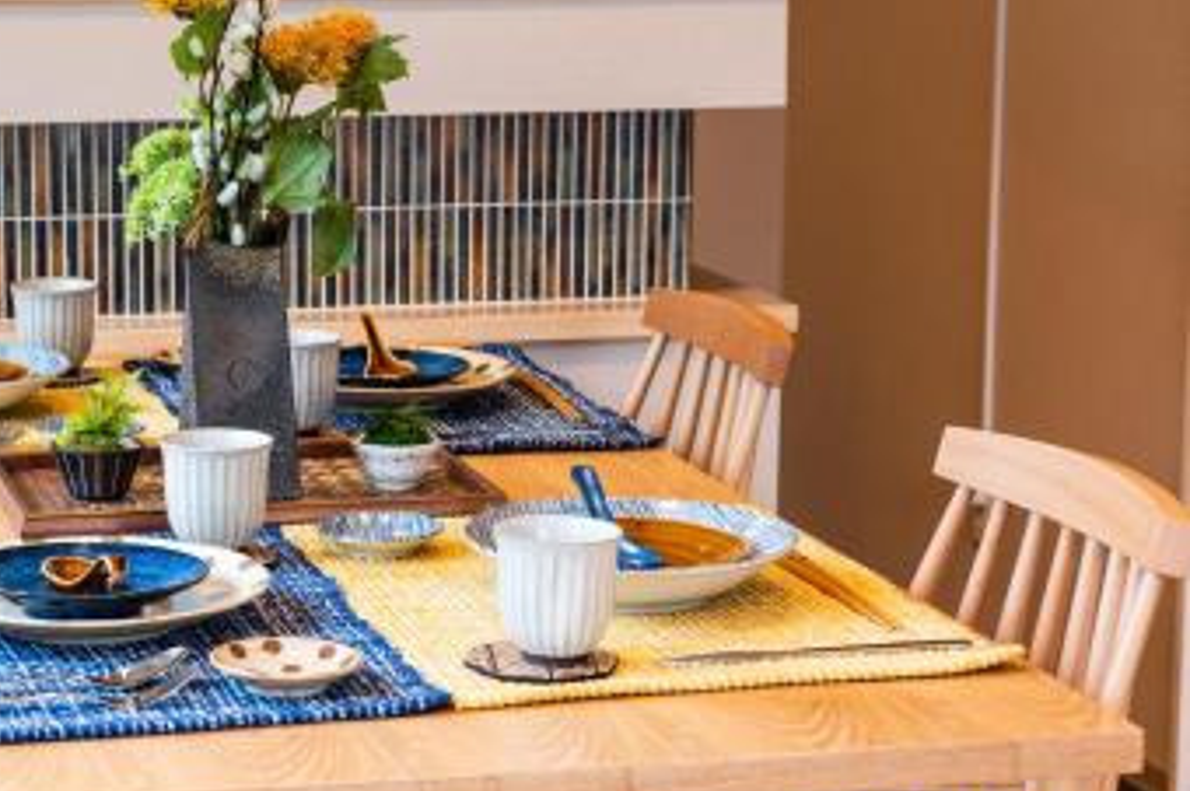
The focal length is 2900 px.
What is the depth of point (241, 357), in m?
2.38
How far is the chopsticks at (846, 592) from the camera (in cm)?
212.3
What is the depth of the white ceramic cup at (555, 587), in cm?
187.8
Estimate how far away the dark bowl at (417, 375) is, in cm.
284.2
